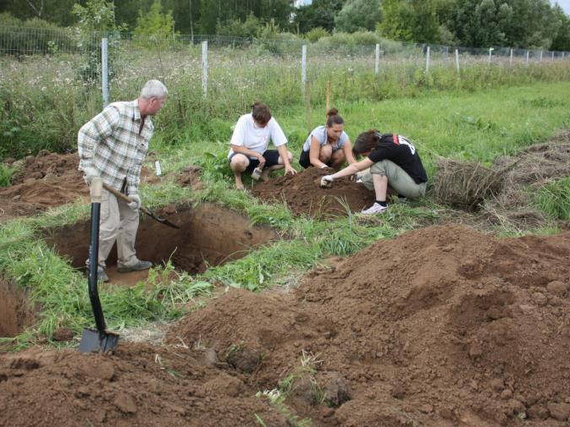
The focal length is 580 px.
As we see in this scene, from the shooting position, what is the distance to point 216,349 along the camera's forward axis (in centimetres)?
350

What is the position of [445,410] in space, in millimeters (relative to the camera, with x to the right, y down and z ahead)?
(827, 1014, 2973)

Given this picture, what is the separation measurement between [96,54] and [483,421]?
9.36 meters

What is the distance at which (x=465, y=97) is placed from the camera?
16.0 meters

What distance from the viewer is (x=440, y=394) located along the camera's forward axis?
122 inches

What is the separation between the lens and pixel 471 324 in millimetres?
3522

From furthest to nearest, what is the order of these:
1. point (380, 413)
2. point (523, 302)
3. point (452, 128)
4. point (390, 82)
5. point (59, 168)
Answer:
point (390, 82) > point (452, 128) > point (59, 168) > point (523, 302) > point (380, 413)

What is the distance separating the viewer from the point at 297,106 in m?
12.1

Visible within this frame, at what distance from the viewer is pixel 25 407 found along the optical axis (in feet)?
7.84

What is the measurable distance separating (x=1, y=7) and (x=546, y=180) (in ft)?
118

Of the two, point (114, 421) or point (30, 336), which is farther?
point (30, 336)

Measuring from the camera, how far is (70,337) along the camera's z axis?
3.72 m

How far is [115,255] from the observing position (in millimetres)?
6568

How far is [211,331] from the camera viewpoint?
3.64m

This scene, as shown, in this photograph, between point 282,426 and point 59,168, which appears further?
point 59,168

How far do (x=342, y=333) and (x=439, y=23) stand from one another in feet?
138

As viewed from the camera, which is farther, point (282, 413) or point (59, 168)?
point (59, 168)

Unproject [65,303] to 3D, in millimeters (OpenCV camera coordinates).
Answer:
(-1580, 647, 4152)

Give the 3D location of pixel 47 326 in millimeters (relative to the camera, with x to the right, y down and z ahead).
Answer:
(-1578, 752, 3820)

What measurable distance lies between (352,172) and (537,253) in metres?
2.47

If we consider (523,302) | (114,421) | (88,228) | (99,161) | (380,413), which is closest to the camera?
(114,421)

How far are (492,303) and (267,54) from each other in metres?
11.0

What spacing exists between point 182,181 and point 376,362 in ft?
15.2
